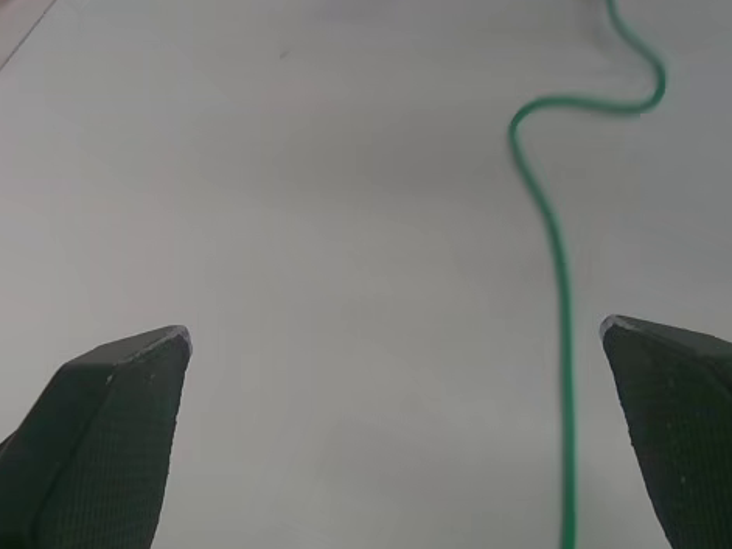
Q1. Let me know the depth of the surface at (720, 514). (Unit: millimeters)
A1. 72 mm

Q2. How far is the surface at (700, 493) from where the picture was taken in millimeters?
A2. 76 mm

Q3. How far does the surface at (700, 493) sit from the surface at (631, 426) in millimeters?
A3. 18 mm

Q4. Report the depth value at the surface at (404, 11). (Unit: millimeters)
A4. 262 mm

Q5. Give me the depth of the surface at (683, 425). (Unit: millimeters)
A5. 79 mm

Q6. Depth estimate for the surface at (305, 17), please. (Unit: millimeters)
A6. 273 mm

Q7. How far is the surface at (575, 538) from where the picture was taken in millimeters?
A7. 129 mm

